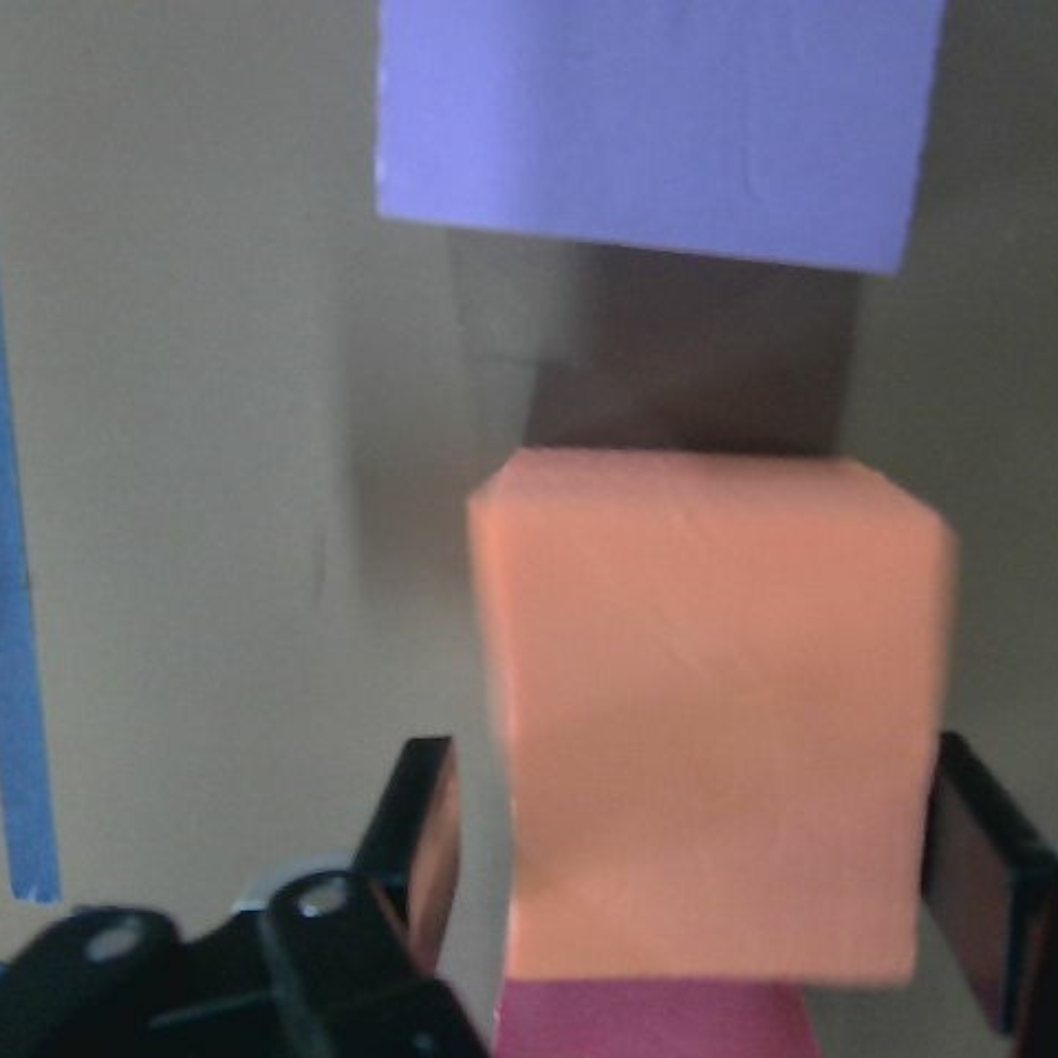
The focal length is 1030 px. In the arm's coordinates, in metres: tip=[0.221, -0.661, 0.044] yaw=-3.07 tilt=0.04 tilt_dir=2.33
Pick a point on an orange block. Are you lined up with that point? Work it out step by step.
Orange block: pixel (704, 739)
Going straight down, the gripper lands at: (685, 776)
Gap right in the picture ≈ 0.000 m
Gap up in the picture ≈ 0.017 m
Picture right, in the arm's axes = (cos(yaw), sin(yaw)) = (cos(-3.07), sin(-3.07)) = (-0.997, -0.072)
Picture up, in the arm's axes = (-sin(yaw), cos(yaw)) = (0.072, -0.997)
Move = gap right × picture right + gap up × picture up = 0.000 × (-0.997, -0.072) + 0.017 × (0.072, -0.997) = (0.001, -0.017) m
Goal = tip + move = (0.221, -0.661) + (0.001, -0.017) = (0.222, -0.678) m
Distance to move = √(0.001² + (-0.017)²) = 0.017 m
Lined up (within 0.02 m)? 0.017 < 0.02, so yes
